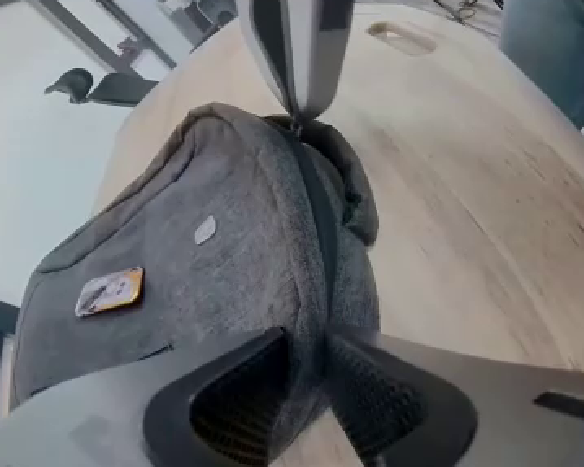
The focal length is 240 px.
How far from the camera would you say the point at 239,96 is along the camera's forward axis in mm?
317

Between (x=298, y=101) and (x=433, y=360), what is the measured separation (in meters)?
0.139

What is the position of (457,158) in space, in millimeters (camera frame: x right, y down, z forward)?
(106, -46, 134)

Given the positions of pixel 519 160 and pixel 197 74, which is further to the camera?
pixel 197 74

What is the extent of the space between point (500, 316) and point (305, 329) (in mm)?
94

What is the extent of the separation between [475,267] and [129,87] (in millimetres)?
1318

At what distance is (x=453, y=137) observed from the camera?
140mm

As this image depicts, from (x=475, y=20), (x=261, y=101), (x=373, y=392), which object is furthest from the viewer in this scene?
(x=475, y=20)

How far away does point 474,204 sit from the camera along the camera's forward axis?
12.0 cm

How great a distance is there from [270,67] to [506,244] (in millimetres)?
170

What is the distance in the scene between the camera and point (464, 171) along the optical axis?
0.129 meters

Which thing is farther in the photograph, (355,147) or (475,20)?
(475,20)

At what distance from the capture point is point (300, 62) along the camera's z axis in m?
0.110

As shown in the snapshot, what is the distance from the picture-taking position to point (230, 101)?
1.069ft

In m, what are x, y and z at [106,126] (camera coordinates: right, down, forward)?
(-0.924, -0.511, 0.980)

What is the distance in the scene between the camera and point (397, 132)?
6.47 inches

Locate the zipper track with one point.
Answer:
[324, 235]

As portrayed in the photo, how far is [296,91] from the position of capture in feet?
0.414
